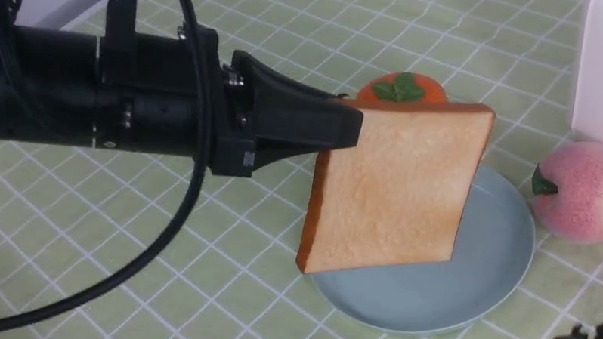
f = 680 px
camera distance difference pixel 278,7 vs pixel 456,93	21cm
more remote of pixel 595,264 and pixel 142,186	Pixel 142,186
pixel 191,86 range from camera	36cm
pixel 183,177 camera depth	72cm
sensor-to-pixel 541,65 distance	71cm
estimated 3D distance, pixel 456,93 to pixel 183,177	30cm
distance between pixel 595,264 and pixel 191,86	35cm
